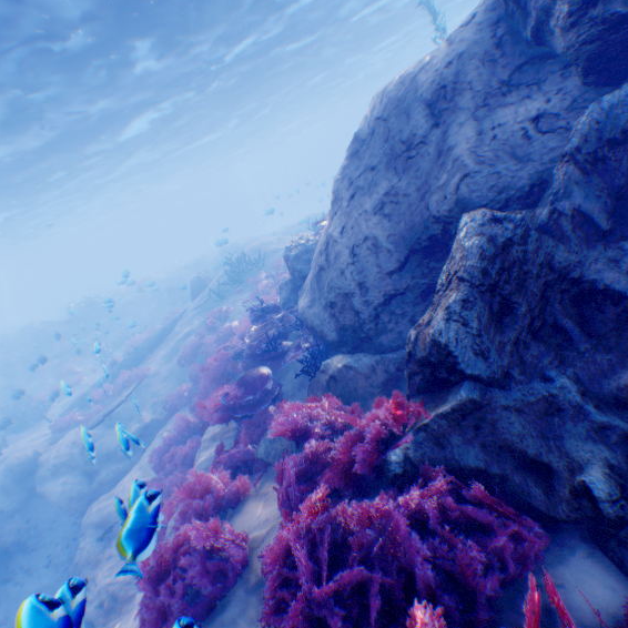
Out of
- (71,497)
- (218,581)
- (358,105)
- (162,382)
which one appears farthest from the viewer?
(358,105)

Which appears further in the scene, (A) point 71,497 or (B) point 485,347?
(A) point 71,497

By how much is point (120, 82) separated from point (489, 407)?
20.0 metres

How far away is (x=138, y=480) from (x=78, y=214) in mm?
48491

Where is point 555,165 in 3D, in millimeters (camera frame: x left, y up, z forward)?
(-2629, 1631, 3928)

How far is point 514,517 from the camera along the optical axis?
3065 millimetres

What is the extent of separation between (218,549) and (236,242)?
2705cm

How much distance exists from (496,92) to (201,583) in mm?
7075

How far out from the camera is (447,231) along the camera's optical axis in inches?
205

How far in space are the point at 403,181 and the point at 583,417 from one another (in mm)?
4114

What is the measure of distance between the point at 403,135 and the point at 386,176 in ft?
2.21

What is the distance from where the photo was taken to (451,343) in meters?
3.59

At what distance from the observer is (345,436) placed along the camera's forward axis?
399 cm

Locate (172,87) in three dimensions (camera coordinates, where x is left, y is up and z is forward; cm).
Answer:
(785, 1258, 1876)

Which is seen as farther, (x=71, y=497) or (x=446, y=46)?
(x=71, y=497)

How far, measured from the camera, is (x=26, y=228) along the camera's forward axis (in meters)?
35.6

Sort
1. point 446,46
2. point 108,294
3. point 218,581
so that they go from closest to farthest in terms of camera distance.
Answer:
point 218,581
point 446,46
point 108,294

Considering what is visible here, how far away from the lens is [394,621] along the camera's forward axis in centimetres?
298

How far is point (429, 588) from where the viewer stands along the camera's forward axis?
277 cm

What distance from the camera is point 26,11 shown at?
9362 millimetres

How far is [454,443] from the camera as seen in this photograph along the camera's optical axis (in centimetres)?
353

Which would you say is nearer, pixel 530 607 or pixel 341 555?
pixel 530 607

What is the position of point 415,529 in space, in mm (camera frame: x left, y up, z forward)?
(-852, -1821, 3141)
